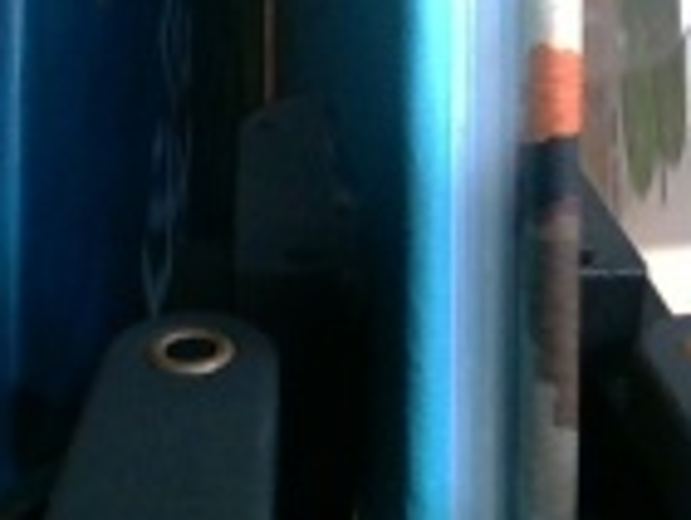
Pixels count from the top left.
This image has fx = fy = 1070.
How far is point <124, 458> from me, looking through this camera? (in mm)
Approx. 63 mm.
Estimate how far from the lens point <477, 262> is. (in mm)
Approx. 67 mm.
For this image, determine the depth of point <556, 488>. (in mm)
Approx. 68 mm.
